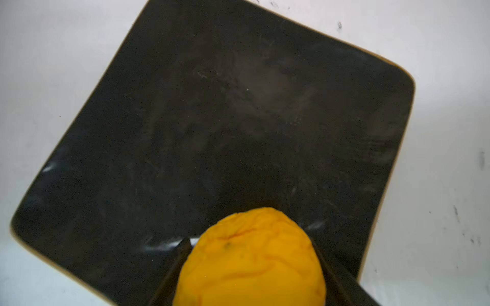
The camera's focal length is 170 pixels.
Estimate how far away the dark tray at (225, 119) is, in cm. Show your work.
Physical span ≈ 21.4 cm
Edge pixels: (80, 111), (371, 233)
Span in the image = √((371 - 80)² + (233 - 111)²) = 316 px
Distance = focal length · physical span / span in the image = 170 · 21.4 / 316 = 11.5 cm
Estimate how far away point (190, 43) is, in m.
0.133
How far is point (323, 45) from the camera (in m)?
0.126
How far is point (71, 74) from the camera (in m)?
0.148
